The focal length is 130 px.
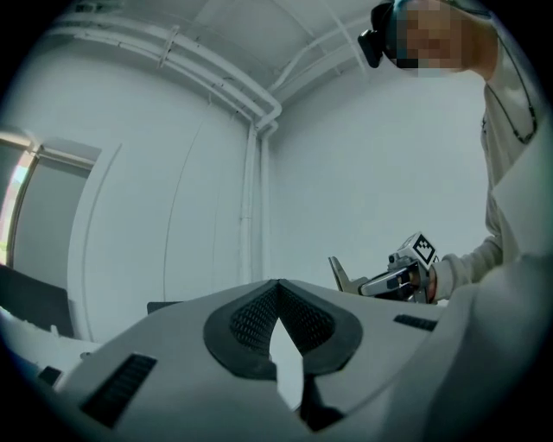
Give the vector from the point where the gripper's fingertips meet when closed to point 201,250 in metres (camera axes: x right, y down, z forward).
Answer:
(-0.496, 0.155, 0.662)

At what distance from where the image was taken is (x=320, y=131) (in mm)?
1256

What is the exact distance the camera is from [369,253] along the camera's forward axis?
0.787 metres

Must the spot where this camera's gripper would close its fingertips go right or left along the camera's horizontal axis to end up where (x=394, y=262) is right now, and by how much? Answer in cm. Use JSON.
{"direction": "right", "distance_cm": 26.7}

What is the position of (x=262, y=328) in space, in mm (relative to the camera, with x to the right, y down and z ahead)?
(-10, 73, 71)

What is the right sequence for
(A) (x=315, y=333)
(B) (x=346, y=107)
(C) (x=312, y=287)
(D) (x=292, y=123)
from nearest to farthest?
(A) (x=315, y=333) < (C) (x=312, y=287) < (B) (x=346, y=107) < (D) (x=292, y=123)

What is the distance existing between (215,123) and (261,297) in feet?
4.948

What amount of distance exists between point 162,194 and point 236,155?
0.764m

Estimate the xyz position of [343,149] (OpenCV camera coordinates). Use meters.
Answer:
(0.621, -0.645, 1.055)

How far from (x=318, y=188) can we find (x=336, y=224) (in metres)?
0.367

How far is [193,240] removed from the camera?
0.746 metres

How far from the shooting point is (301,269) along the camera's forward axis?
1065mm

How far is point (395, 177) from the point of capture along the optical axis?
757 mm

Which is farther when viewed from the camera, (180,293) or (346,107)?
(346,107)

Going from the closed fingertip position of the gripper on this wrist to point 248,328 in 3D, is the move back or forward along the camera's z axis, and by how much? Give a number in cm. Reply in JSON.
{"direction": "back", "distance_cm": 4.9}

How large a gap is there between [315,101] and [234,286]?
92.13 inches

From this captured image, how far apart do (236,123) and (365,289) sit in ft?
5.664

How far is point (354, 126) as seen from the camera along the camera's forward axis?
1.016 m

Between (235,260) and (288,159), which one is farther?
(288,159)

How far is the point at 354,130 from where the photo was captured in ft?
3.319

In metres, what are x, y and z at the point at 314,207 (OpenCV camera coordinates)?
(0.331, -0.100, 1.125)

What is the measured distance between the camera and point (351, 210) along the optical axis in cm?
93.0

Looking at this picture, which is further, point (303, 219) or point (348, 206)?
point (303, 219)

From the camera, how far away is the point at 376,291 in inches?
7.72

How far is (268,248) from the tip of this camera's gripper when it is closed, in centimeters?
97.1

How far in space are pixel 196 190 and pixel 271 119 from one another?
1144 millimetres

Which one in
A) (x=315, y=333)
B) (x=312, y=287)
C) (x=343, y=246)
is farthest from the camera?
(x=343, y=246)
